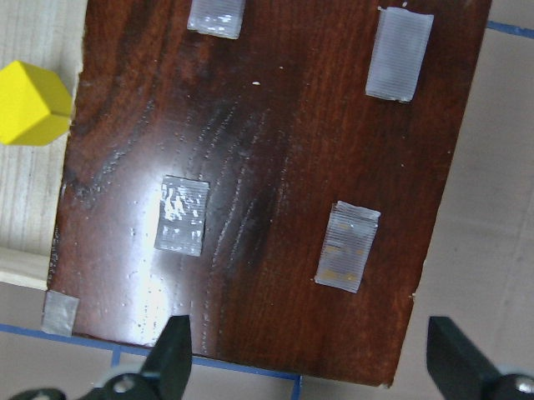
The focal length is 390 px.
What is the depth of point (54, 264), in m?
0.26
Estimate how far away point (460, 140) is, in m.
0.45
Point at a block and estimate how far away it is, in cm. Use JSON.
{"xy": [36, 102], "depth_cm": 28.8}
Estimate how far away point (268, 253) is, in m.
0.26
